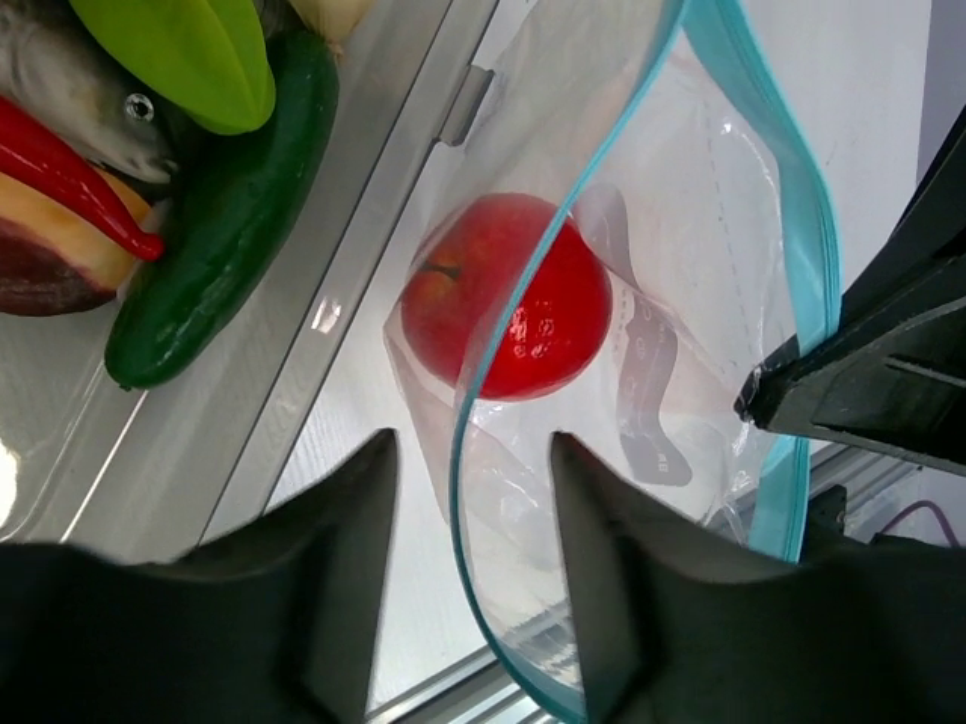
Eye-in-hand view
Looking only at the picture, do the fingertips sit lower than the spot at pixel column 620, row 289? Yes.
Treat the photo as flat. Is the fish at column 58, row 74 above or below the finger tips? Above.
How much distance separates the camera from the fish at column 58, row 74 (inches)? Roughly 7.8 inches.
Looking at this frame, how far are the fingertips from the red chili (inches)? Roughly 6.8 inches.
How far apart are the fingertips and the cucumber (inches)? Roughly 6.0 inches.
